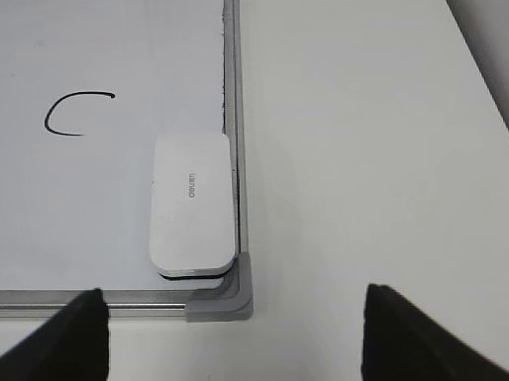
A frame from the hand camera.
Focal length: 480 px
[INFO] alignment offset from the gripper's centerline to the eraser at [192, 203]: left: 1.0 inches, down: 2.3 inches
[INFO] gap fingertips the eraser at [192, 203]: 9.1 inches
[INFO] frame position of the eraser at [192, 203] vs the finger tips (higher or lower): higher
